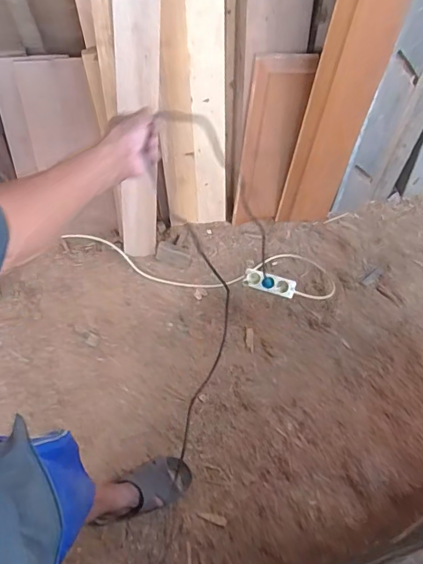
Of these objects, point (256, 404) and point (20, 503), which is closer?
point (20, 503)

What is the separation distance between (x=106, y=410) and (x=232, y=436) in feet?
1.220

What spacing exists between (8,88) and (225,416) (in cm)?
116.0

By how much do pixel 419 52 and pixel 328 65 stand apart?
23.2 centimetres

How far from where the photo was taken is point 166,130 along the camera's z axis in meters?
1.193

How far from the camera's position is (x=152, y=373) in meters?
1.327

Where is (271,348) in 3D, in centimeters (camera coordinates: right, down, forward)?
(19.4, 20.9, 139.1)

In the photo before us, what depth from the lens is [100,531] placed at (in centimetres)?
117.1

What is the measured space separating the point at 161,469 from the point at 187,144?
0.934 meters

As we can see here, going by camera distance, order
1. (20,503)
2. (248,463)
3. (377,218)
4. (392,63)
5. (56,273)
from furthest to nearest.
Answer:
(377,218)
(56,273)
(248,463)
(392,63)
(20,503)

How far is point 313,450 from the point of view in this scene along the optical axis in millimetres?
1250

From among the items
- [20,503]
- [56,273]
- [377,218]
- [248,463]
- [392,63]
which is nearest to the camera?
[20,503]

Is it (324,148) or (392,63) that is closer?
(392,63)

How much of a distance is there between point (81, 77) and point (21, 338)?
2.586 ft

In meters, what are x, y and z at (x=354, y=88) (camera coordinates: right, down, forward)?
(0.398, -0.542, 1.162)

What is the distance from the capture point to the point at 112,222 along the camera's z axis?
141.6 centimetres

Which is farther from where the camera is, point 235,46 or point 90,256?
point 90,256

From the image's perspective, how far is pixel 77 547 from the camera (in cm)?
114.9

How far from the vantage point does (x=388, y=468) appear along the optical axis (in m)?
1.230

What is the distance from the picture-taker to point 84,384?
129.3 cm

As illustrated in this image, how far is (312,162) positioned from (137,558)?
1212 mm

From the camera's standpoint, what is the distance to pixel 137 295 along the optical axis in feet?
4.535

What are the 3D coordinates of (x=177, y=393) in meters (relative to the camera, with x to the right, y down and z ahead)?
(-0.102, 0.335, 1.337)
